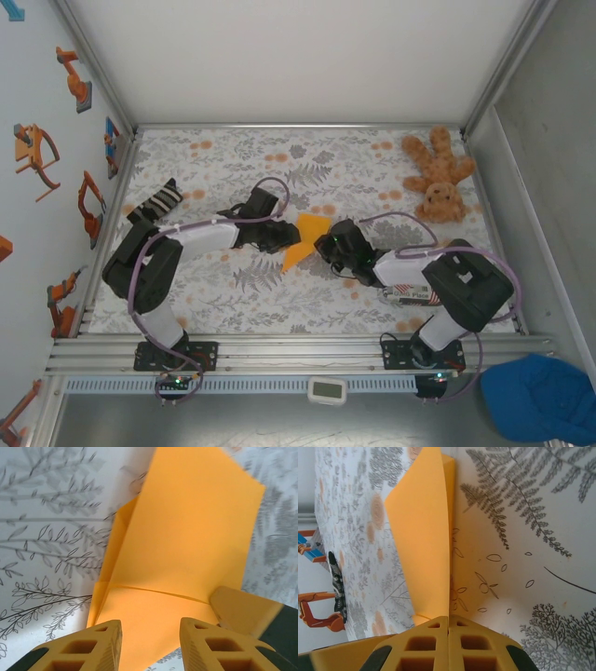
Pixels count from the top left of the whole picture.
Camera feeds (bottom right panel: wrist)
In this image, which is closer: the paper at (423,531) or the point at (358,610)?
It looks like the paper at (423,531) is nearer.
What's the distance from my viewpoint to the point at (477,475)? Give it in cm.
Around 10.3 centimeters.
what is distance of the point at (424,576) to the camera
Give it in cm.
It's roughly 15.5 centimeters from the lens.
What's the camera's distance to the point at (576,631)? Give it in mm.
The point at (576,631) sits about 78 millimeters away.
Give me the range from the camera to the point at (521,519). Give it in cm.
It's roughly 8.8 centimeters from the lens.
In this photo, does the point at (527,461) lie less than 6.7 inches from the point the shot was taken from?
yes
